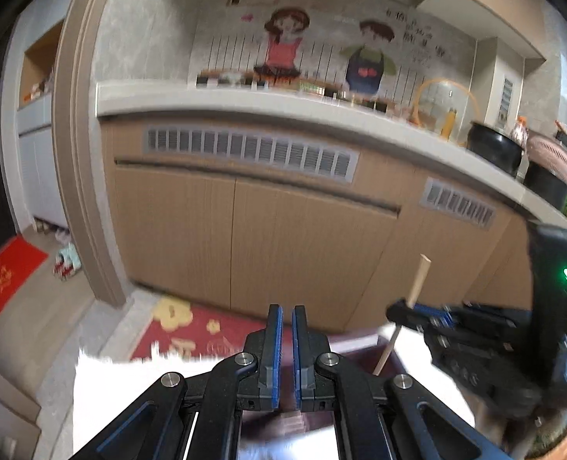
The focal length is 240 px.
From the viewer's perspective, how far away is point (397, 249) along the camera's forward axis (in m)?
0.649

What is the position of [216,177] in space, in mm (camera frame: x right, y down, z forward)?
(-183, -146, 625)

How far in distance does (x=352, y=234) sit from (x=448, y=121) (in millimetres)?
677

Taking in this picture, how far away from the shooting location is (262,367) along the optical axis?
0.073 meters

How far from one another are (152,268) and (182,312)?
0.771 feet

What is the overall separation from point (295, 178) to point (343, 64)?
0.732 m

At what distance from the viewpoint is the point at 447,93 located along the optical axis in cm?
82.1

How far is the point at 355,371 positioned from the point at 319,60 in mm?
1174

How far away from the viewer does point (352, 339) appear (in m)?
0.241

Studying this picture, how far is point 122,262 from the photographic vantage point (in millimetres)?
860

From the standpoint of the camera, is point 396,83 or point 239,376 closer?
point 239,376

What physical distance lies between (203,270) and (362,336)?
67.5cm

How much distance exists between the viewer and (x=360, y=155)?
1.775 ft

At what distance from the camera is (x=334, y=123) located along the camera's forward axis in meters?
0.490

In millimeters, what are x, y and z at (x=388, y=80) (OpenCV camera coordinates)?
(475, -707, 874)

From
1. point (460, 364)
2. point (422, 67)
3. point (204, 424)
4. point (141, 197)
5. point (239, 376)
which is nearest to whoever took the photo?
point (204, 424)

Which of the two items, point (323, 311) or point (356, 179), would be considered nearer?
point (356, 179)

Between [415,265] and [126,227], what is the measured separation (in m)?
1.020

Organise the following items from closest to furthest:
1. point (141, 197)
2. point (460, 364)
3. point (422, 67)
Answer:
point (460, 364) < point (141, 197) < point (422, 67)

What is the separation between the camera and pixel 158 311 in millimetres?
904

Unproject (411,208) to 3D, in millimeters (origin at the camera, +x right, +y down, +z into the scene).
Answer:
(344, -64, 582)

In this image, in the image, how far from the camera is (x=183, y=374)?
262mm

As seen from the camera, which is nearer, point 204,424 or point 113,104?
point 204,424
